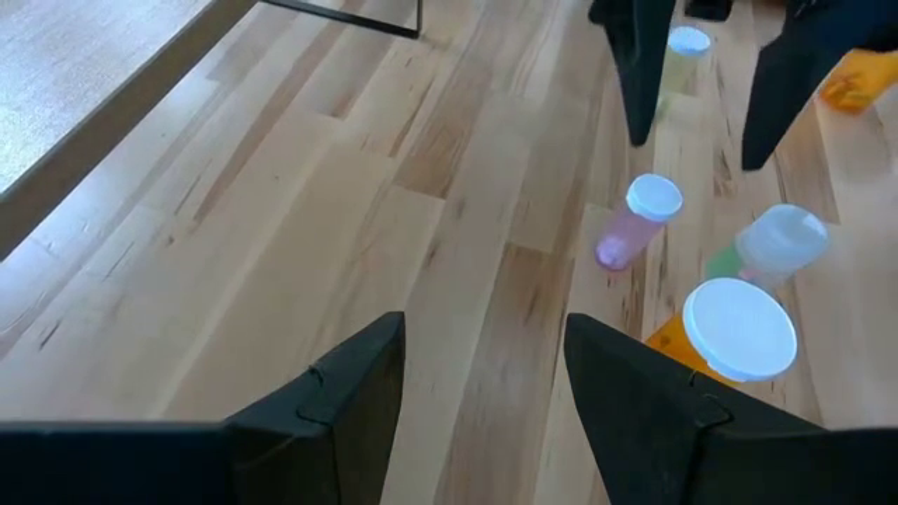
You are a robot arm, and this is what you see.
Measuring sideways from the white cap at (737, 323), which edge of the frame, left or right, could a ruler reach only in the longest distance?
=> left
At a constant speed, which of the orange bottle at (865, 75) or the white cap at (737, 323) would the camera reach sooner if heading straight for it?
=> the white cap
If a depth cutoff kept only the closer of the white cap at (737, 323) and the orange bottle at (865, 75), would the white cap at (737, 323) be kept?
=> yes
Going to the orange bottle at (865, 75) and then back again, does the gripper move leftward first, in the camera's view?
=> no
